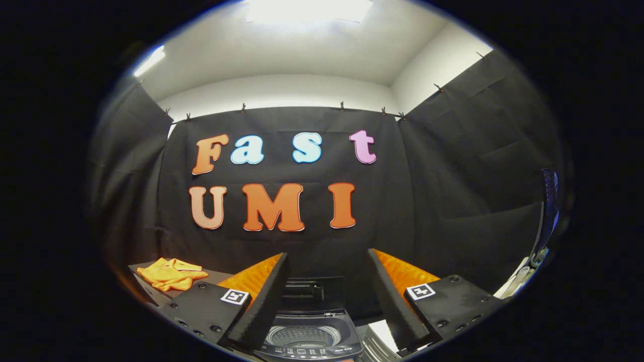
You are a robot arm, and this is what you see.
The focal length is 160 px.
* **which nearer point <279, 211> or point <217, 83>:** point <279, 211>
* **spatial distance point <398, 162> to point <279, 211>:** 89.9 centimetres
* **closer to viewer point <319, 191> vs point <321, 123>:** point <319, 191>
* **depth reading for point <327, 178>:** 101.2 centimetres
